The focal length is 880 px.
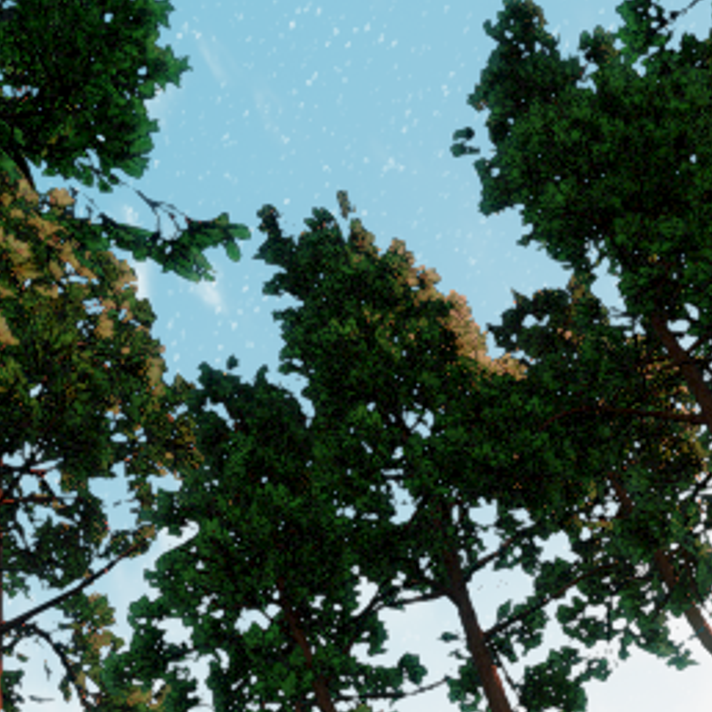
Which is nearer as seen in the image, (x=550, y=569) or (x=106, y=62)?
(x=106, y=62)

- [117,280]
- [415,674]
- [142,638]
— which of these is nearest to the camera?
[142,638]

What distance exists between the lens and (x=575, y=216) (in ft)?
81.8

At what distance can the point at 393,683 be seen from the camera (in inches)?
916

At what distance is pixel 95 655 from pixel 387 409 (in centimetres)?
2699

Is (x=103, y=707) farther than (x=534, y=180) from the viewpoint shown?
Yes

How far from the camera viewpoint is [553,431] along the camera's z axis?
24.7 metres

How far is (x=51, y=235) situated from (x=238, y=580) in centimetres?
3896

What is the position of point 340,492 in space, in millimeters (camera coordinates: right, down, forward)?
(-376, 4006, 25008)

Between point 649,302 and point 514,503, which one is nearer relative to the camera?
point 649,302

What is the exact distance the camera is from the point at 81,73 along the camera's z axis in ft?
30.7

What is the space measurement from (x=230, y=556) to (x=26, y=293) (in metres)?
27.8

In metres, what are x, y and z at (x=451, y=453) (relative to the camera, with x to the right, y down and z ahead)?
(2.75, 2.90, 24.94)

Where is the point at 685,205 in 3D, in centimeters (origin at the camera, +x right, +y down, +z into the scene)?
(901, -385, 2457)

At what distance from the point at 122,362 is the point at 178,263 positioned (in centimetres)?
3784

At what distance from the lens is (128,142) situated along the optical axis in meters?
11.0

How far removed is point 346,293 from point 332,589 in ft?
32.6

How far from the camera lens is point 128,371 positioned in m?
43.8

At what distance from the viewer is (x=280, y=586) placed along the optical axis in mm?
24276

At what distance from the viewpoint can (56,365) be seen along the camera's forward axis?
43.3m

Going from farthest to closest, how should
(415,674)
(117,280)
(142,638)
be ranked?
(117,280) → (415,674) → (142,638)

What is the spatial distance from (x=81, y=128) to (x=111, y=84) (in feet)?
2.81

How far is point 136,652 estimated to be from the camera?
2140 centimetres
